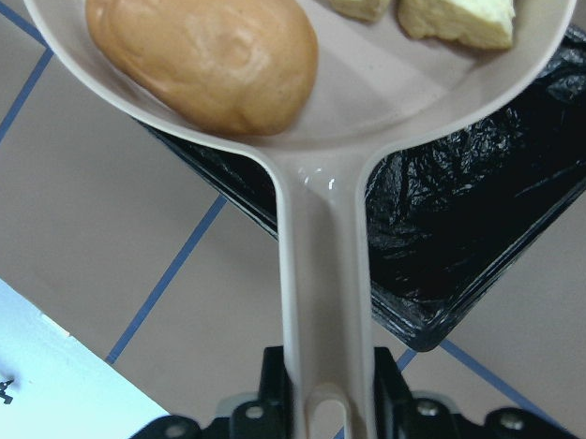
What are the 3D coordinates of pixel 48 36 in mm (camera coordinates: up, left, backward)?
(65, 86, -153)

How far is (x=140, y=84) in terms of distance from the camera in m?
0.182

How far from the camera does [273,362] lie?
0.144 meters

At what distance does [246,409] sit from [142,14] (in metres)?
0.150

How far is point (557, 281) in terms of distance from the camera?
394 mm

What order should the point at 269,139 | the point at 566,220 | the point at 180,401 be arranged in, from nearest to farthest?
the point at 269,139 → the point at 566,220 → the point at 180,401

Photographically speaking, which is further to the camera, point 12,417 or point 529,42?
point 12,417

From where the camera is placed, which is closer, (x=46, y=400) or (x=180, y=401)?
(x=180, y=401)

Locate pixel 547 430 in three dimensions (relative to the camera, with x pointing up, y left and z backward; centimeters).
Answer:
(-5.0, -6.0, -10.2)

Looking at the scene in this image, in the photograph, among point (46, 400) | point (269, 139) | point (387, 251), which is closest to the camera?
point (269, 139)

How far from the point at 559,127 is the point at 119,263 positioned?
1.354 ft

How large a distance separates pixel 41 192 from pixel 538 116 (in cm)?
46.8

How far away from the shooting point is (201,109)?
177 mm

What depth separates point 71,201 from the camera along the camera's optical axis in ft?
1.483

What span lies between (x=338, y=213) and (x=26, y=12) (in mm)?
469

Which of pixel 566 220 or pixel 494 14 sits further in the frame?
pixel 566 220

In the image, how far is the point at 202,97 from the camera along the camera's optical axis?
174 mm

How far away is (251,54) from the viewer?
0.171m

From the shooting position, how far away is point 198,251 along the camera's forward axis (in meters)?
0.437

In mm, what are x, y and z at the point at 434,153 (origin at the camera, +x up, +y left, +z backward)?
(52, -111, -340)

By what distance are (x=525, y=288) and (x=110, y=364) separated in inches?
16.49

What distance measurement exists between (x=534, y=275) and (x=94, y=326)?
0.438 m

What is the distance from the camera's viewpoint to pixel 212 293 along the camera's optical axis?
437 millimetres
